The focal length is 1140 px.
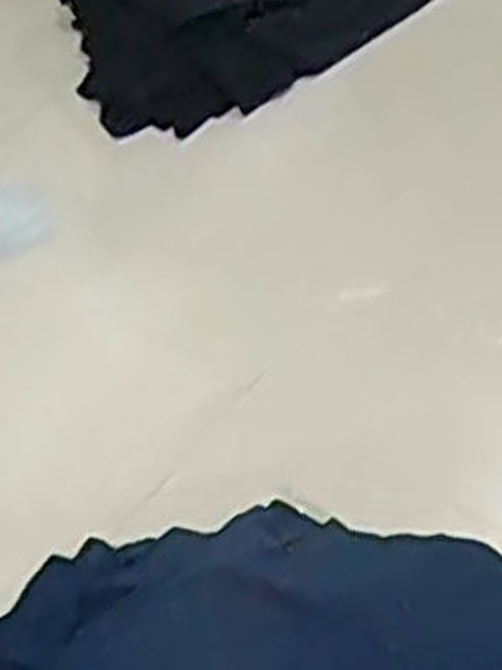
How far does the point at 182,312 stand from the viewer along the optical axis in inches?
64.69

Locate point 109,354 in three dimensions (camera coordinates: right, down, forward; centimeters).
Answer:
(-19.2, 2.8, 157.7)

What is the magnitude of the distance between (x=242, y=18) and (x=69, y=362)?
0.60m

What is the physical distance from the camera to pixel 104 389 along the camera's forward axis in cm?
154.6

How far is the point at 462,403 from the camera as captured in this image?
55.44 inches

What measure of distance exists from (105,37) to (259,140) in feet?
0.93

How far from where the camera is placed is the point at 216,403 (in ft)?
5.11

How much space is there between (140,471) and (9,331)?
292 mm

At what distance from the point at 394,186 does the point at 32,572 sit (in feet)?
2.83

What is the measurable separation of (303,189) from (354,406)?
0.43 metres

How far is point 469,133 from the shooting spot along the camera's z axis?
1880 millimetres

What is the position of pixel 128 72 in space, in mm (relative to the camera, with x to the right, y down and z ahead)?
(-180, -384, 1780)

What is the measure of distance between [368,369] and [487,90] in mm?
611

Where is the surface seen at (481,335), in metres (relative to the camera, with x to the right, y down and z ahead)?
(0.297, 0.000, 1.470)

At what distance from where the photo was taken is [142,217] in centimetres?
170.0

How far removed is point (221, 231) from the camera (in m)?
1.71

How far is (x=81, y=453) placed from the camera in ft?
4.80

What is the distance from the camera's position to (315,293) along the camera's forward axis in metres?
1.71

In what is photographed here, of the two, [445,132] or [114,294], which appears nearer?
[114,294]
